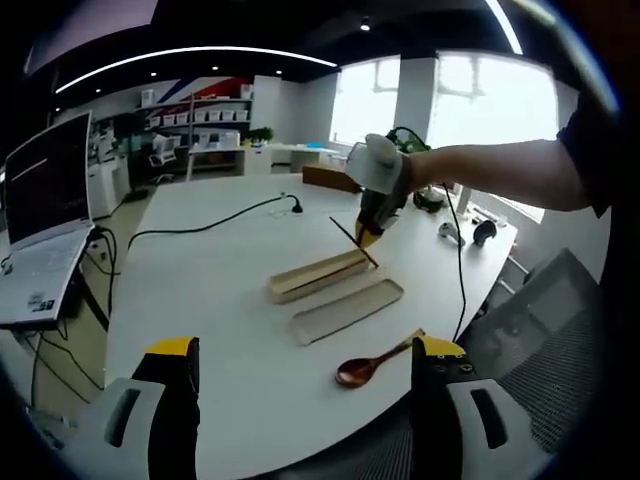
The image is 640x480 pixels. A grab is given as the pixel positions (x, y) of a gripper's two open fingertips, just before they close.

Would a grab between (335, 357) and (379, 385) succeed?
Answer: Yes

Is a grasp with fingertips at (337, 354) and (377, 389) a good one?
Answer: Yes

